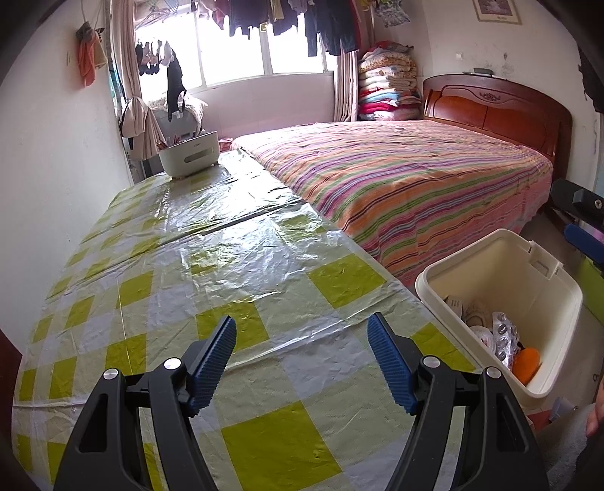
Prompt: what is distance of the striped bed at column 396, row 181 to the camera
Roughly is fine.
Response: About 385 millimetres from the camera.

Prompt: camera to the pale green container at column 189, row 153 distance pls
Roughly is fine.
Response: Roughly 613 millimetres.

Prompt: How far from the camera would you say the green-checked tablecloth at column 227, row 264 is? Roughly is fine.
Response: Maybe 249 millimetres.

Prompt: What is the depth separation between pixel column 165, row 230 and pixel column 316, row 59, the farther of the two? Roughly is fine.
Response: 1796 millimetres, approximately.

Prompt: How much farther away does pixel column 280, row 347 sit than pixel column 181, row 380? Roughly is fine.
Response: Just about 95 millimetres.

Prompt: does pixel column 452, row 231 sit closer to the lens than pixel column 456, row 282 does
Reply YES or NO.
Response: NO

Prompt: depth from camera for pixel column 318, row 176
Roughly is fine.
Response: Roughly 470 millimetres.

